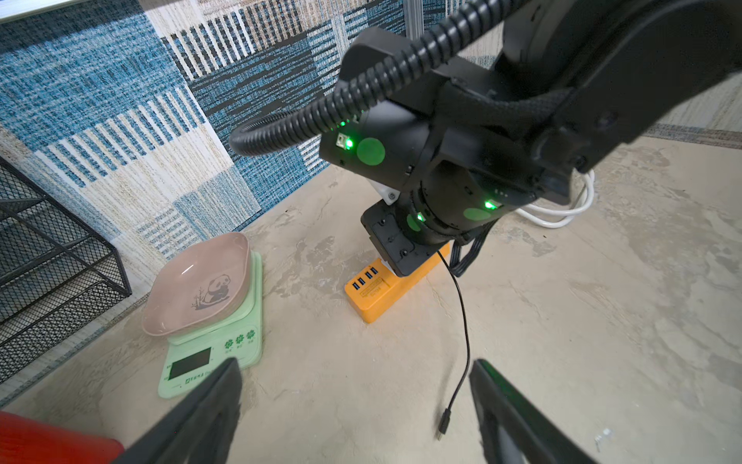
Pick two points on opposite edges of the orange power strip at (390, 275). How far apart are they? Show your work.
Actual size ~ 5.5 cm
Edge pixels: (376, 260), (405, 292)
Size in pixels = sqrt((405 - 376)**2 + (292 - 260)**2) = 43 px
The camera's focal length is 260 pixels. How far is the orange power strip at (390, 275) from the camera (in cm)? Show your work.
Distance from the camera = focal length * actual size / size in pixels = 260 * 5.5 / 43 = 33.3 cm
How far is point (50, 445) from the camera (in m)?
0.229
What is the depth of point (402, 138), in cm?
12.9
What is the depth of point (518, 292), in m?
0.313
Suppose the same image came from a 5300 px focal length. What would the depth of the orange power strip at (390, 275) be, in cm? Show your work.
Distance from the camera = focal length * actual size / size in pixels = 5300 * 5.5 / 43 = 677.9 cm
